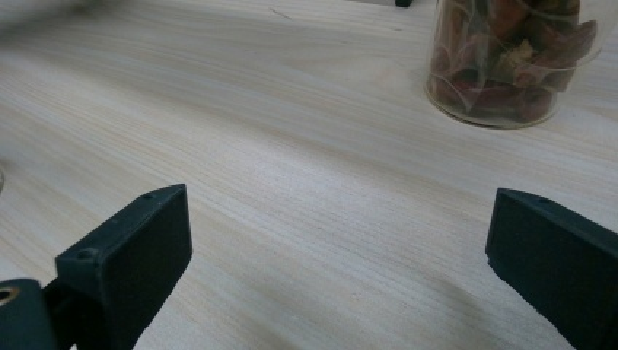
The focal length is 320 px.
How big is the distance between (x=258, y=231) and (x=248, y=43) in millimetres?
150

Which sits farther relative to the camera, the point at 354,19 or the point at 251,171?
the point at 354,19

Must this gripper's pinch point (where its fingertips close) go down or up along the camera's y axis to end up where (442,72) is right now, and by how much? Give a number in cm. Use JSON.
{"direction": "up", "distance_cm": 5.5}

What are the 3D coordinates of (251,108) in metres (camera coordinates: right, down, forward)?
(-0.032, -0.037, 0.180)

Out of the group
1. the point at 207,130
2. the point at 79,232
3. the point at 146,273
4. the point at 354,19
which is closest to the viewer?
the point at 146,273

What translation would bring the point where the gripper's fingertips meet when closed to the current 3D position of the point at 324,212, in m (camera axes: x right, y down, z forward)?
(-0.002, 0.009, 0.020)

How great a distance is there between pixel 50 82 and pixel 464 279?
0.941ft

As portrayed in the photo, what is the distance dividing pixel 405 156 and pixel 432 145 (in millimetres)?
14

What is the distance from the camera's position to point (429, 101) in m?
0.165

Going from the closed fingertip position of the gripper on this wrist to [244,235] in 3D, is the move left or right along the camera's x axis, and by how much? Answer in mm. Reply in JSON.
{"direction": "left", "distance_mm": 35}

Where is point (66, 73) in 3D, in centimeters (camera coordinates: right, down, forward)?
(-17.9, -7.5, 23.2)

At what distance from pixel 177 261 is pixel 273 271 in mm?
48

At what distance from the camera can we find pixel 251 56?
0.700 ft

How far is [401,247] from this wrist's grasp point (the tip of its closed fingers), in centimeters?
3.4

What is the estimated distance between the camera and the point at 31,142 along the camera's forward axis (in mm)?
187

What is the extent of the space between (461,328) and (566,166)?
0.279 ft

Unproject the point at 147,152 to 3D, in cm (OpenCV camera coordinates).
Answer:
(-8.6, -1.2, 16.9)

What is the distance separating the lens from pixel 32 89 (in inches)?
8.84

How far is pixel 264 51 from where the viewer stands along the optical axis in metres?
0.214

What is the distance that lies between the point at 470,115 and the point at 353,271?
9.3cm

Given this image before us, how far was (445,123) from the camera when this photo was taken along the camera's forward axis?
0.155 metres

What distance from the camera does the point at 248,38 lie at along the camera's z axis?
227 millimetres

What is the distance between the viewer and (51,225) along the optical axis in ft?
0.480

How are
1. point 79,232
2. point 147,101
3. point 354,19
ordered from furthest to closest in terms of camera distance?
point 354,19 > point 147,101 > point 79,232

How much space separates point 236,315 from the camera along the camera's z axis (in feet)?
0.364

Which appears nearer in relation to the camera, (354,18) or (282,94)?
(282,94)

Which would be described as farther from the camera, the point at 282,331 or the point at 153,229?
the point at 282,331
